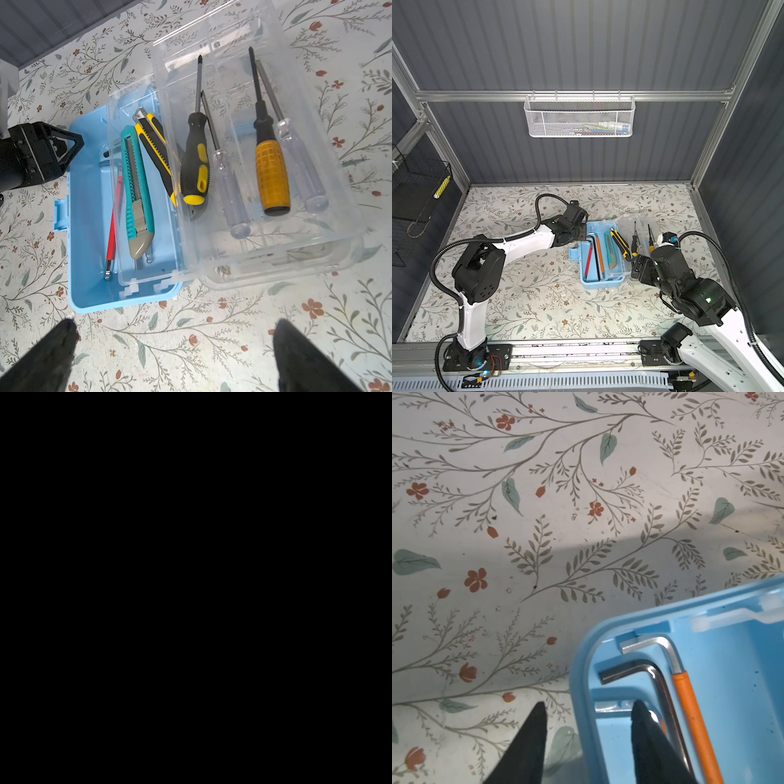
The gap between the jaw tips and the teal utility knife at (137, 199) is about 0.184 m.
